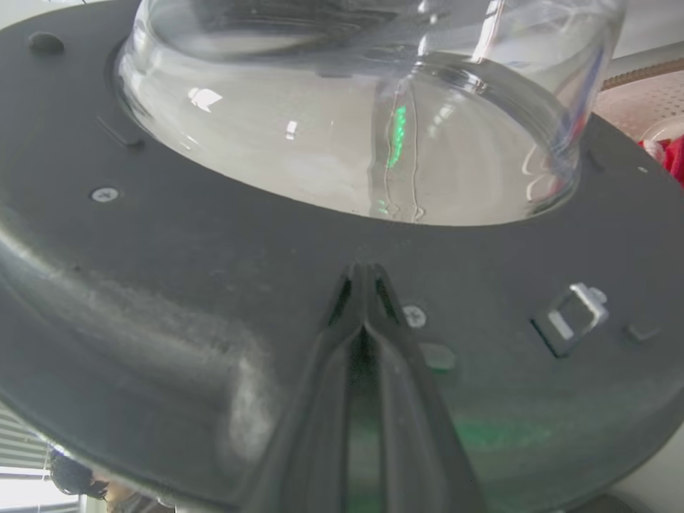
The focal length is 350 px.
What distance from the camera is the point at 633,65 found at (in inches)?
15.59

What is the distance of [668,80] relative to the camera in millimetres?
342

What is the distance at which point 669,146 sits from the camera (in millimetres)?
420

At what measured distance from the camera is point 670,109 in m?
0.383

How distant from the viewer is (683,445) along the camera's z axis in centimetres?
44.4

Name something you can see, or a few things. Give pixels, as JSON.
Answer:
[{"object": "metal latch", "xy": [571, 316]}]

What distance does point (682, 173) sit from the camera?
392 millimetres
